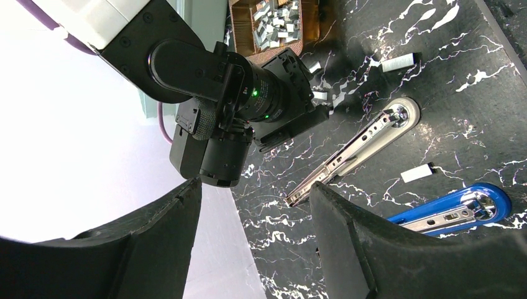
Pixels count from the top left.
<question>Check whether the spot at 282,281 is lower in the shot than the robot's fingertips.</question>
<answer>yes</answer>
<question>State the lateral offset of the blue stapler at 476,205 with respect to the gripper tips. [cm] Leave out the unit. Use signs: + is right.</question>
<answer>20.5</answer>
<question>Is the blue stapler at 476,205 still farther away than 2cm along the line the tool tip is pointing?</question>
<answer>yes</answer>
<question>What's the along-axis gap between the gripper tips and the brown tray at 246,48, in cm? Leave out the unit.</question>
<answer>40.3</answer>
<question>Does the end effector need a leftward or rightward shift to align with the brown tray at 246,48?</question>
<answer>left</answer>
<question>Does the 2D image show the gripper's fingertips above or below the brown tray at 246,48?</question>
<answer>below</answer>
